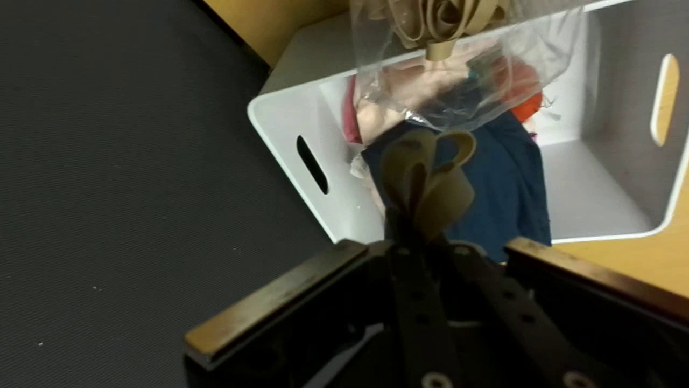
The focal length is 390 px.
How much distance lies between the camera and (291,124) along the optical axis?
18.65 inches

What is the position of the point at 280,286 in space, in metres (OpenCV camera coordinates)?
(-0.018, 0.025, 0.109)

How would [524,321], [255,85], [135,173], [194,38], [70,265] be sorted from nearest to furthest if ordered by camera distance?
[524,321]
[70,265]
[135,173]
[194,38]
[255,85]

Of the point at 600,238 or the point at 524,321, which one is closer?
the point at 524,321

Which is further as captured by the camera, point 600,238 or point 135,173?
point 600,238

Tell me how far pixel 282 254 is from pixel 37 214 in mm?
269

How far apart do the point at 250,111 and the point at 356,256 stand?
1.019 feet

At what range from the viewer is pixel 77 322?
336 mm

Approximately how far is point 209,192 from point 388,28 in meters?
0.279

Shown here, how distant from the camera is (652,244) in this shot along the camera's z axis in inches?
26.36

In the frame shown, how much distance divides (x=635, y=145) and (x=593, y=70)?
0.324 ft

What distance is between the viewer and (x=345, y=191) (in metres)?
0.591

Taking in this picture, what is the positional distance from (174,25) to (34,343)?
1.204 feet

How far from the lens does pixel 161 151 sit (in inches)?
17.01

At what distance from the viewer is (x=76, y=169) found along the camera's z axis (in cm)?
36.6

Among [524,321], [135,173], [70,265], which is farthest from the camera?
[135,173]

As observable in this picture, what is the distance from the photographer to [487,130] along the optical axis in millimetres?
433

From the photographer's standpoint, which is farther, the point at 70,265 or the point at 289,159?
the point at 289,159

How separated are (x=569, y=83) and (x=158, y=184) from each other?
492mm

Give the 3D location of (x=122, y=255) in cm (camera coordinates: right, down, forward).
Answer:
(-21.1, 5.8, 37.7)

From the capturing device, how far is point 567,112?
51.1 cm

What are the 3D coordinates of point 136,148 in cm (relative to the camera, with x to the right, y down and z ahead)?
(-21.6, -4.8, 41.2)

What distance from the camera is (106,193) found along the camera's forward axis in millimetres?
379
